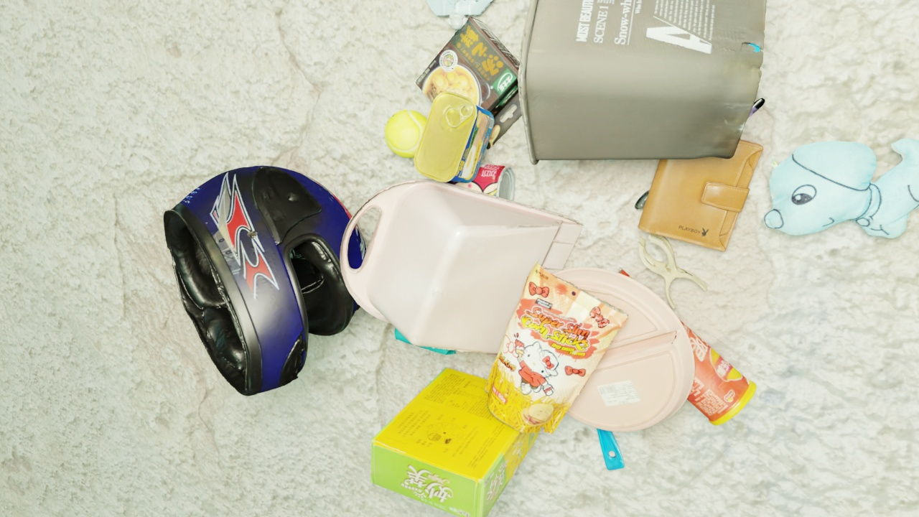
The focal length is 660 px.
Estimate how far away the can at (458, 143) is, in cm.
80.0
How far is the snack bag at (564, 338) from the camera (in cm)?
81.3
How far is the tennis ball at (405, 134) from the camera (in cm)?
89.6
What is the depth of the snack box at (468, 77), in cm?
85.5
